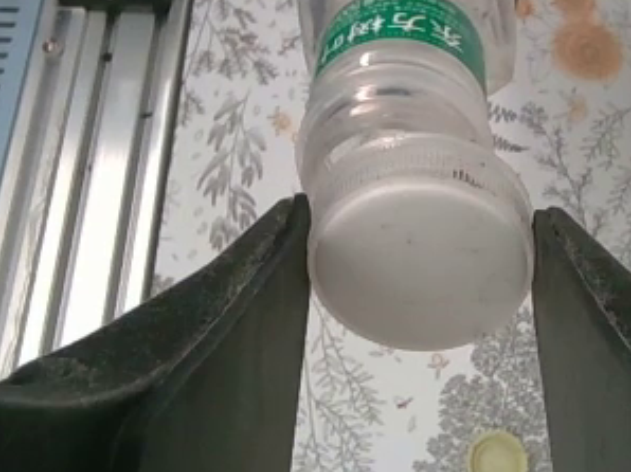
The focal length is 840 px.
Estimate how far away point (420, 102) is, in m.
0.163
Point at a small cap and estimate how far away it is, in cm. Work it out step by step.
Pixel: (496, 460)
Edges: (469, 462), (526, 462)
Size in the image = 526 - 469 = 57 px
Real size ≈ 2.9 cm
Depth = focal length * real size / size in the image = 840 * 2.9 / 57 = 42.7 cm
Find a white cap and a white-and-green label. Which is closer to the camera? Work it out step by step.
White cap: at (420, 236), depth ≈ 13.6 cm
White-and-green label: at (397, 13), depth ≈ 18.9 cm
Comparison: 13.6 < 18.9
Answer: white cap
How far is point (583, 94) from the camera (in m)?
0.525
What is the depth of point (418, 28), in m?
0.185
